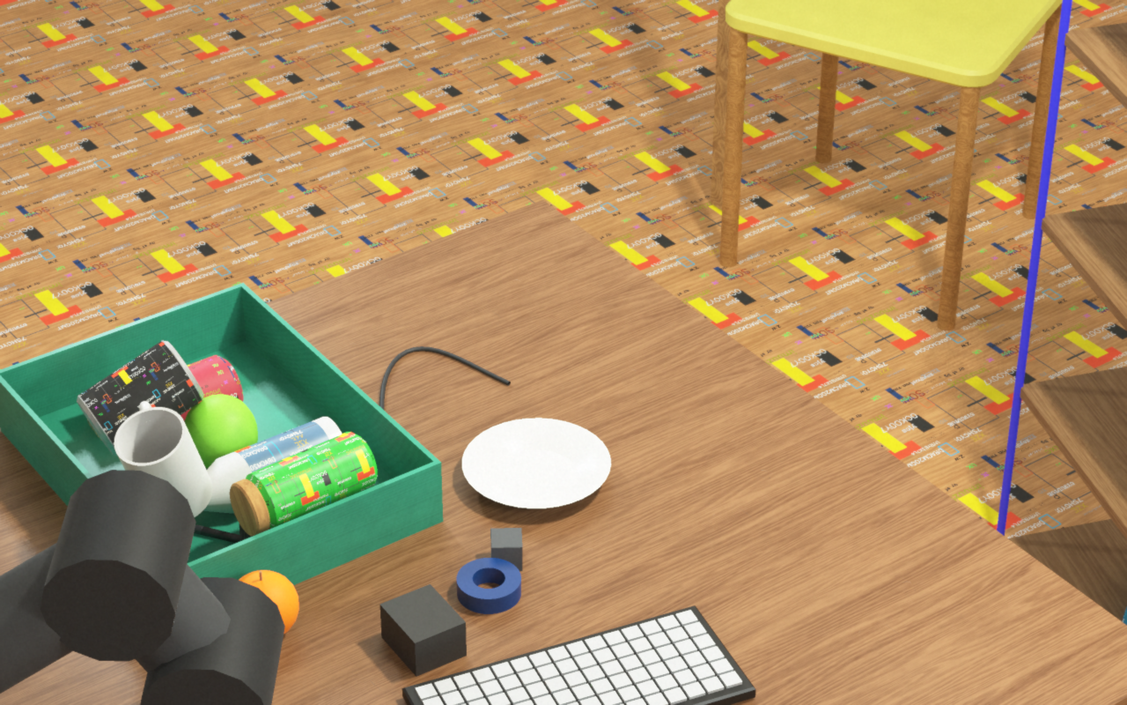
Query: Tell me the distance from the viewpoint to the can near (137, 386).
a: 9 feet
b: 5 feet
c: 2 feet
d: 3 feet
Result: a
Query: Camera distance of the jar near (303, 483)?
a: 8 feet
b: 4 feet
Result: a
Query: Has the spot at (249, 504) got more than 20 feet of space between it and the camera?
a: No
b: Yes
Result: a
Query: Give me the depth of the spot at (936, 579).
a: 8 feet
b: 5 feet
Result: a
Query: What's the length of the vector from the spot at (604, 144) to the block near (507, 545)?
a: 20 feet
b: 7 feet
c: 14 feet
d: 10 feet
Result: b
